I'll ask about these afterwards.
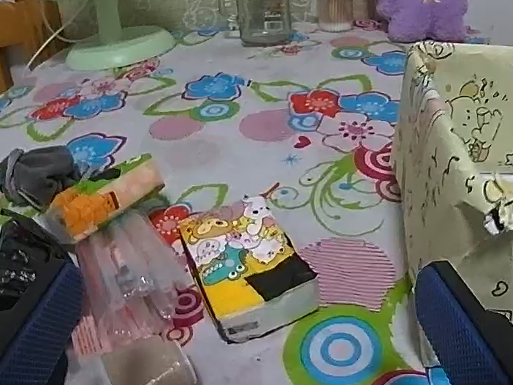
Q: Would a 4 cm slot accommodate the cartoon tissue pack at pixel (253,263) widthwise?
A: No
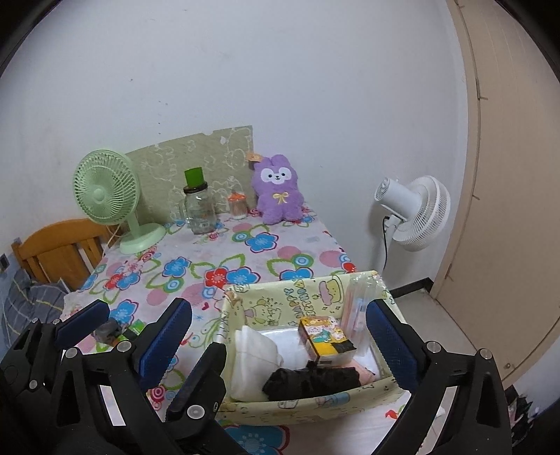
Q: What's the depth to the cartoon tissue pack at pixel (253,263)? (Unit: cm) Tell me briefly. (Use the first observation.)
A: Somewhere near 21.4 cm.
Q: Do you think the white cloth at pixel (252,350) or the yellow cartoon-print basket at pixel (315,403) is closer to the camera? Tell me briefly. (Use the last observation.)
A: The yellow cartoon-print basket is nearer the lens.
